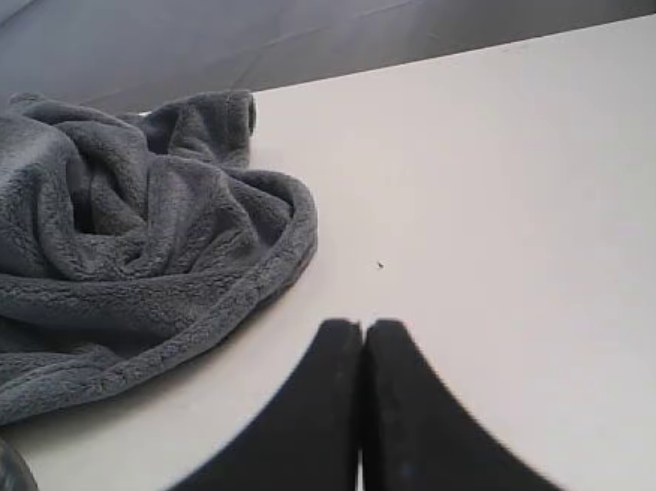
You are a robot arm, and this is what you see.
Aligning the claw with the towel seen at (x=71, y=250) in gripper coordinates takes 137 mm left and 74 mm down.
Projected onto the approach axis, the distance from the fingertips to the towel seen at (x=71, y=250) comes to 234 mm.
